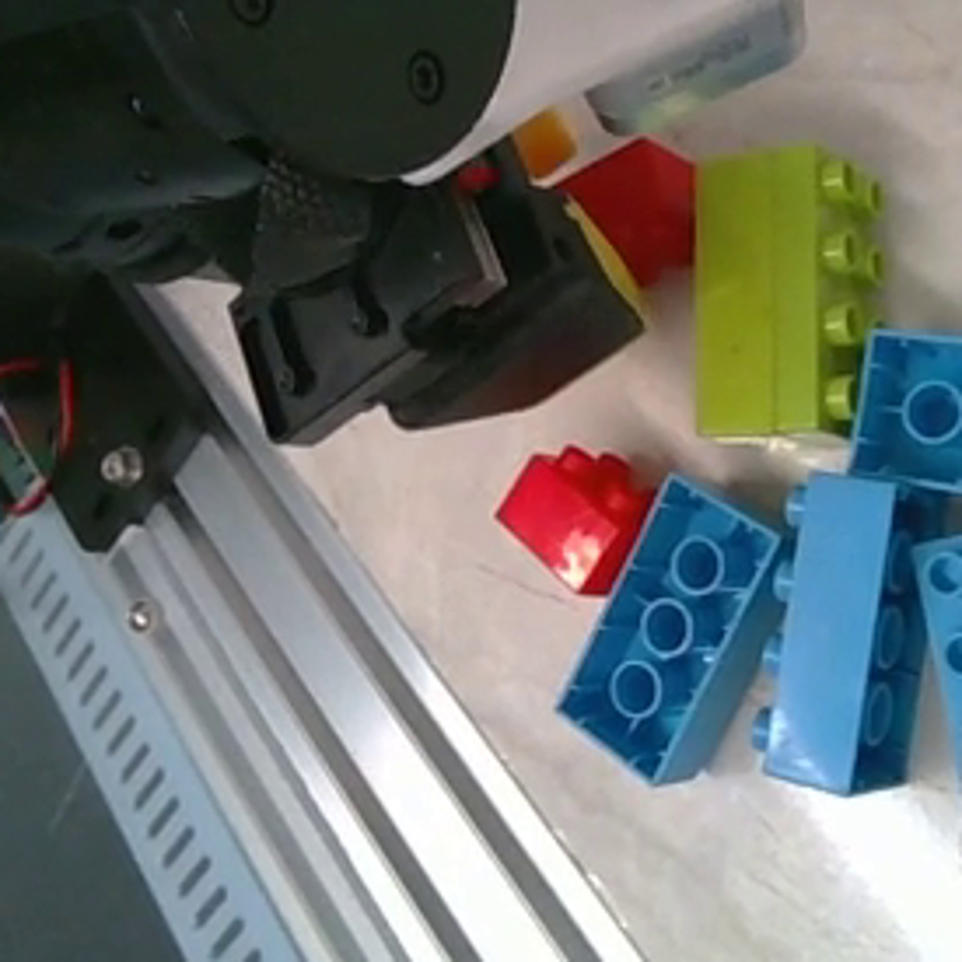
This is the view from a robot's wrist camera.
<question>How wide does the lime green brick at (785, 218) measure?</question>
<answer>4.0 centimetres</answer>
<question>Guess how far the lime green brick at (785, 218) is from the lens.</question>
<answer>29.9 centimetres</answer>
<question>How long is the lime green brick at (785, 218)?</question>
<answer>6.3 centimetres</answer>
